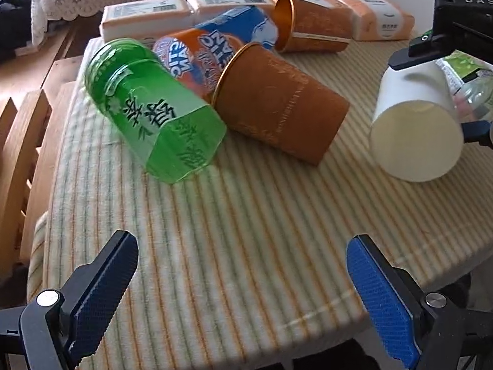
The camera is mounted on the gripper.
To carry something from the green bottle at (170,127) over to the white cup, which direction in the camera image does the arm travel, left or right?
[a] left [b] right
b
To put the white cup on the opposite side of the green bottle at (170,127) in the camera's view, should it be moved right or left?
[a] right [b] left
b
